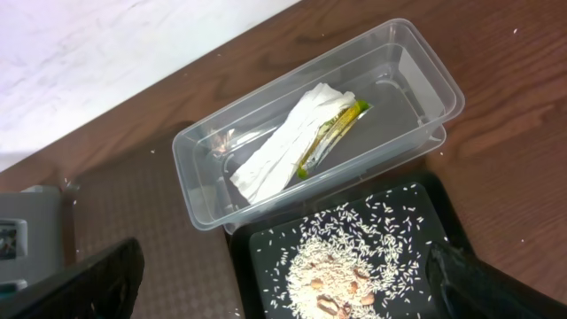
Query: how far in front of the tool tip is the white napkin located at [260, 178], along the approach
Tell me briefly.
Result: 0.287 m forward.
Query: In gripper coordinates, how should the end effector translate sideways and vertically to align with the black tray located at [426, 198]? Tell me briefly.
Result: Go 0.180 m right and 0.122 m down.
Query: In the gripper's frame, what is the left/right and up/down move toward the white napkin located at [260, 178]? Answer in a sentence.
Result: It's 0.030 m left and 0.124 m down in the gripper's frame.
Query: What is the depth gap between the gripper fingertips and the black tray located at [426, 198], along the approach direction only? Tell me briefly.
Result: 0.233 m or so.
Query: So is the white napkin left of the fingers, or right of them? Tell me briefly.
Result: For the white napkin, it's left.
